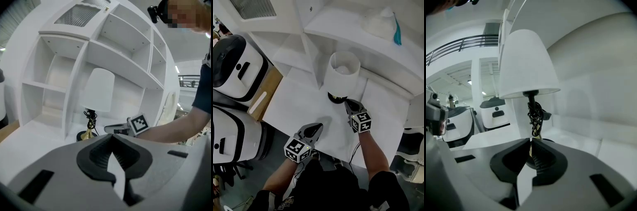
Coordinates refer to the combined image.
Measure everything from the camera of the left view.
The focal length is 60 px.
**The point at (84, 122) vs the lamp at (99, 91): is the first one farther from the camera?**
Yes.

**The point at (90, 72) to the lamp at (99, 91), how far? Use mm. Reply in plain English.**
They're about 329 mm apart.

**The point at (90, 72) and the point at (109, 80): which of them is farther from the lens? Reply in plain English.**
The point at (90, 72) is further.

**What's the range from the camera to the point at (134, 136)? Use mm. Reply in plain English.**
Its depth is about 202 mm.

